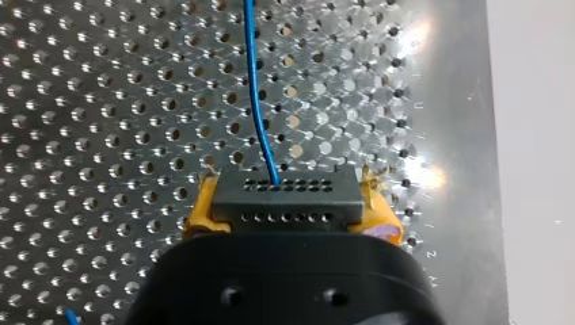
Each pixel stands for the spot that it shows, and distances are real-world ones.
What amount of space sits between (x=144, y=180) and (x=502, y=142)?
0.25m

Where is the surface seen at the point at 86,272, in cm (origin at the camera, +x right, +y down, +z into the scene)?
(-13.9, 7.3, 28.2)

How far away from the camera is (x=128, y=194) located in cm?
28.0

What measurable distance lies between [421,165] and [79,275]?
0.811 feet

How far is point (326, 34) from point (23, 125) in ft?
0.71

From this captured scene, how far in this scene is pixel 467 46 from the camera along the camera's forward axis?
0.899ft

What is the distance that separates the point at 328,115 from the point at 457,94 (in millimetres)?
88

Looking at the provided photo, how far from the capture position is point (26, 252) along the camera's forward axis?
28.2 cm

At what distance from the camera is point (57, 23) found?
10.85 inches

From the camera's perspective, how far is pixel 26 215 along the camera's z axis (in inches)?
11.06

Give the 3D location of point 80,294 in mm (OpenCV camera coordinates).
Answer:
(-143, 89, 283)

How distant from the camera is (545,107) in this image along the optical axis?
284 mm

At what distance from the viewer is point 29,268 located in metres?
0.28

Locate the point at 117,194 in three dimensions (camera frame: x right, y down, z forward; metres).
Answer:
(-0.116, 0.019, 0.280)

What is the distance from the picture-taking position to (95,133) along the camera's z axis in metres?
0.28

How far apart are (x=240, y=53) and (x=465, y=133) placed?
0.16 meters

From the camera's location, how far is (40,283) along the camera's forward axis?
283mm

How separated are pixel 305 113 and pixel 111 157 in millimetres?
137
